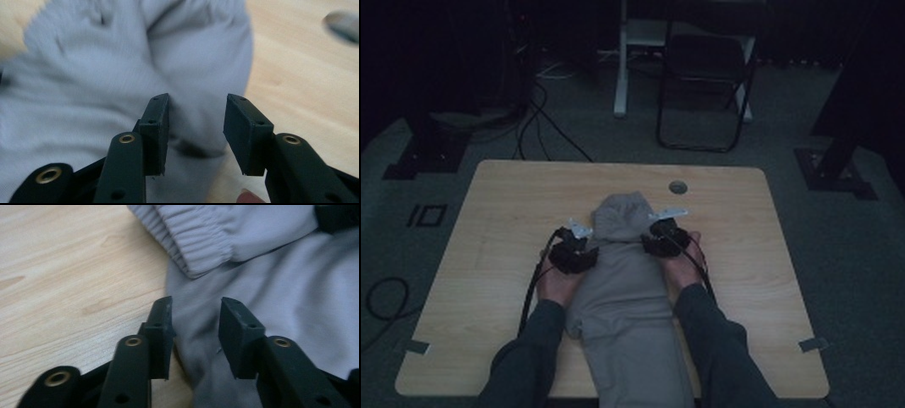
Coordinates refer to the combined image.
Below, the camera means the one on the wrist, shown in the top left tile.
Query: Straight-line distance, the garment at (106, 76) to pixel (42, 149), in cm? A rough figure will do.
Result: About 5 cm, straight-line.
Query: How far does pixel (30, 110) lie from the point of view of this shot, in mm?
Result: Maybe 111 mm.
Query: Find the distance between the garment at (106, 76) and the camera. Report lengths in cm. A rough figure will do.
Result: Close to 12 cm.
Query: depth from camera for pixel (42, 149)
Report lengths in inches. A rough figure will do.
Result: Around 4 in.
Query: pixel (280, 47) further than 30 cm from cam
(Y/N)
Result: N
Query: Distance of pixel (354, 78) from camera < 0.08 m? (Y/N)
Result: N
